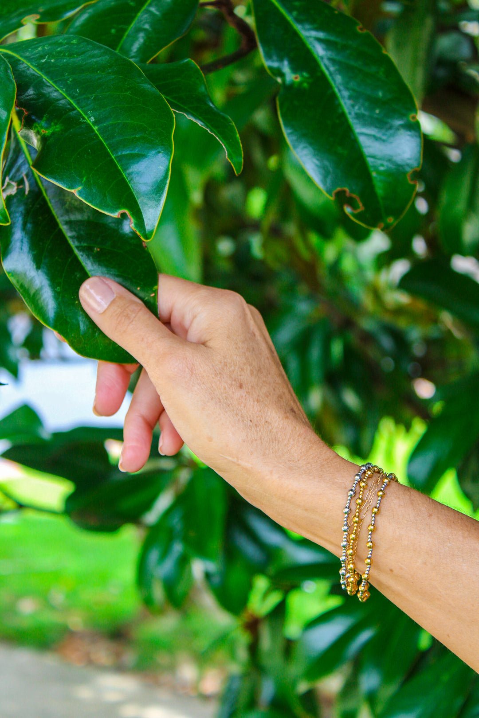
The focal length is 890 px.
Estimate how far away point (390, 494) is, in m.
0.45
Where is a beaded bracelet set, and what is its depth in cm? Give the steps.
Location: (356, 527)
Edges: (350, 595), (371, 464)
Span in pixels = √((371 − 350)² + (595 − 464)²) = 133 px
Real span ≈ 6.6 cm
Distance = focal length × real span / span in pixels = 890 × 6.6 / 133 = 44.2 cm
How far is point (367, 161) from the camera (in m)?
0.44
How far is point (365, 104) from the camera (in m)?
0.45
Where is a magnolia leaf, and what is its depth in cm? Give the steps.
Location: (196, 103)
Edges: (162, 65), (242, 167)
Span in pixels = √((242 − 162)² + (167 − 65)²) = 130 px
Real span ≈ 5.7 cm
Distance = focal length × real span / span in pixels = 890 × 5.7 / 130 = 39.0 cm
